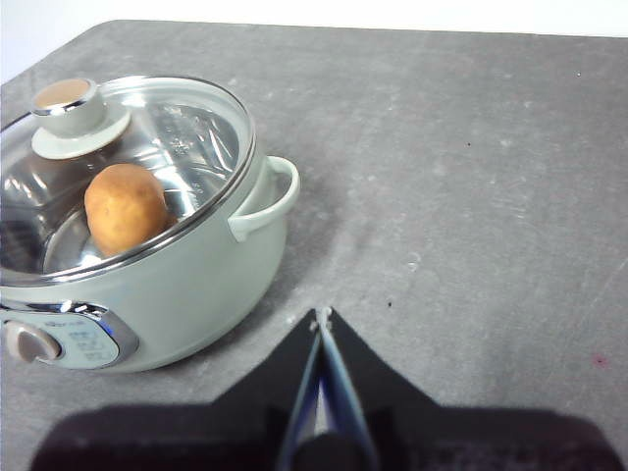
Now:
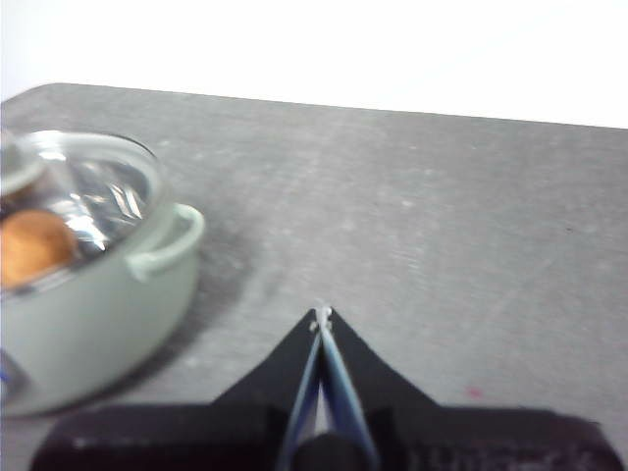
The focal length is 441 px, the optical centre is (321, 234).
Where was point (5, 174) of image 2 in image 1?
[95, 129]
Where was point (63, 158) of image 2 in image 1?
[143, 104]
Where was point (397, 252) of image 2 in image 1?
[499, 200]
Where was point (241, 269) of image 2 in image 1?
[328, 220]
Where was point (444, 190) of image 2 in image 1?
[548, 126]
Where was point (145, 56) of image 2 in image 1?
out of view
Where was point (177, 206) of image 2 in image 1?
[269, 159]
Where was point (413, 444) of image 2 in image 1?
on the gripper
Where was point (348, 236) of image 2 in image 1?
[441, 183]
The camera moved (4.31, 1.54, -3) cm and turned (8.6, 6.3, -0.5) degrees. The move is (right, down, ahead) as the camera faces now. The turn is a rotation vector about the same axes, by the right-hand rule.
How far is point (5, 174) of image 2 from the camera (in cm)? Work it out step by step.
Match in image 1: (95, 129)
Lens distortion: small
Corrected for the turn = (95, 129) rotated by (-8.6, -6.3, 0.5) degrees = (37, 190)
Parallax in x = 37 - 5 = 32 px
Pixels from centre = 37 - 321 = -284 px
Depth = (focal length * move right - pixels from centre * move ahead) / parallax = (441 * 4.31 - (-284) * (-3)) / 32 = (1900.71 - 852) / 32 = 1048.71 / 32 = 32.8 cm
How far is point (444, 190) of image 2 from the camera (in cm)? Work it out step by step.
Match in image 1: (548, 126)
Lens distortion: small
Corrected for the turn = (548, 126) rotated by (-8.6, -6.3, 0.5) degrees = (486, 199)
Parallax in x = 486 - 444 = 42 px
Pixels from centre = 486 - 321 = 165 px
Depth = (focal length * move right - pixels from centre * move ahead) / parallax = (441 * 4.31 - 165 * (-3)) / 42 = (1900.71 - (-495)) / 42 = 2395.71 / 42 = 57.0 cm
